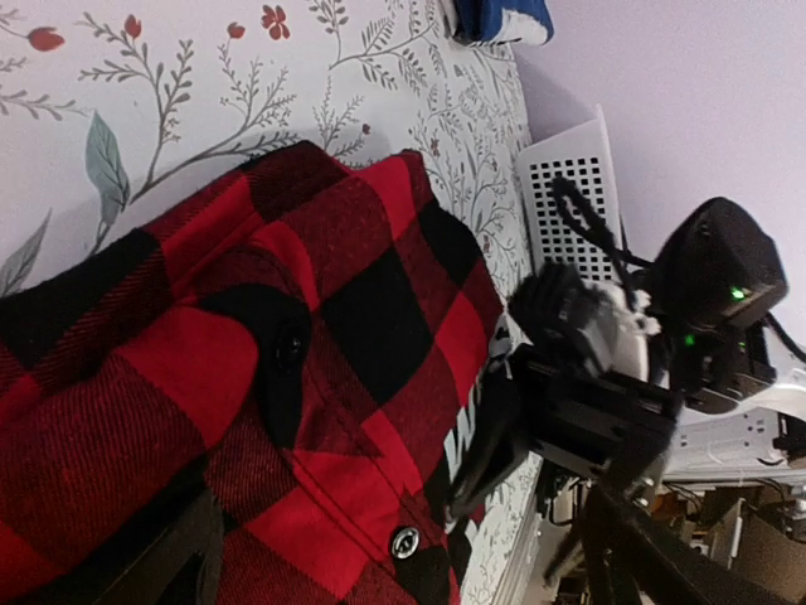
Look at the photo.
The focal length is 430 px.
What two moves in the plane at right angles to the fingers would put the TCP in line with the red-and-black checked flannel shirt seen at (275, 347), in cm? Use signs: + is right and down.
-2.9, -3.6
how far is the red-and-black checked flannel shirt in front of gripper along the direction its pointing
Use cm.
1.9
